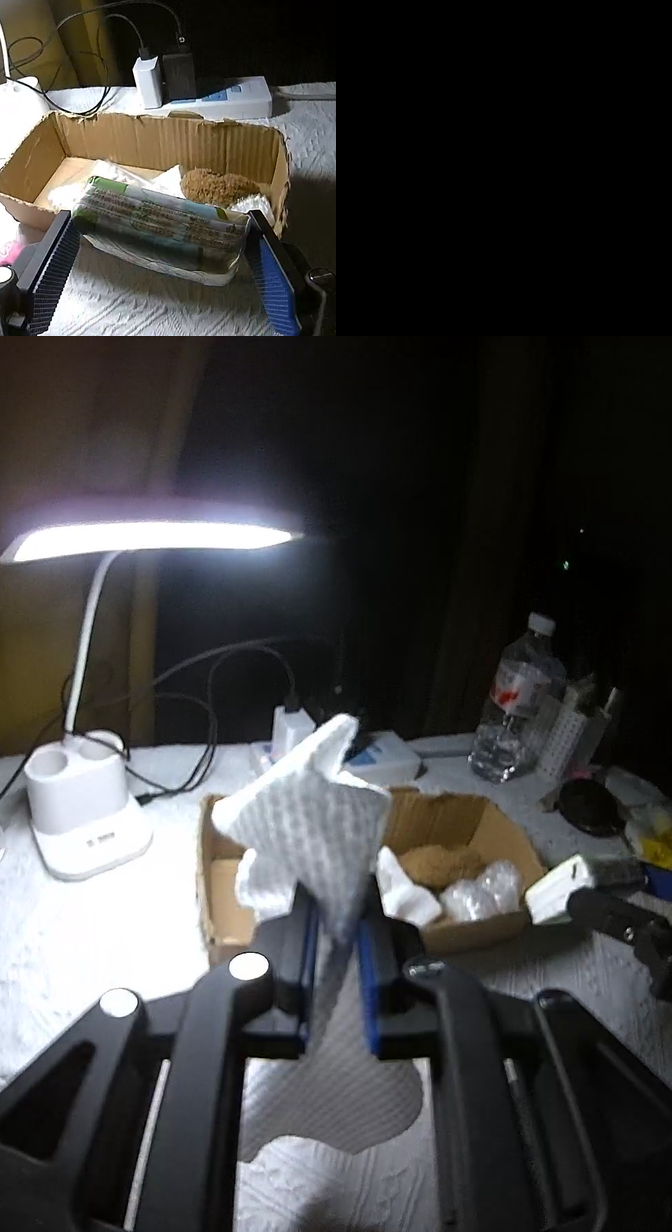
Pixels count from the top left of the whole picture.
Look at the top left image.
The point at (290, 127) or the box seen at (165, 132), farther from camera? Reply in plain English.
Comparing the box seen at (165, 132) and the point at (290, 127), the more distant object is the point at (290, 127).
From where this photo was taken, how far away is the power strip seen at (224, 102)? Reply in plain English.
As far as I can tell, the power strip seen at (224, 102) is 0.385 meters from the camera.
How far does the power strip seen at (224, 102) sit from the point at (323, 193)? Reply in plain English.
The distance of the point at (323, 193) from the power strip seen at (224, 102) is about 0.172 meters.
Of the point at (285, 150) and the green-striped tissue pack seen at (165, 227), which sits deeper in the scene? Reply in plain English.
When the point at (285, 150) and the green-striped tissue pack seen at (165, 227) are compared by camera distance, the farther is the point at (285, 150).
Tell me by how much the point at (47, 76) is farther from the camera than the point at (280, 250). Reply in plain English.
Depth-wise, the point at (47, 76) exceeds the point at (280, 250) by 0.469 meters.
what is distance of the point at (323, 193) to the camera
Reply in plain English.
Seen from the camera, the point at (323, 193) lies at a depth of 0.287 meters.
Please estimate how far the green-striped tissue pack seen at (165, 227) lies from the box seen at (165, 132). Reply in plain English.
Straight-line distance, the green-striped tissue pack seen at (165, 227) to the box seen at (165, 132): 0.209 meters.
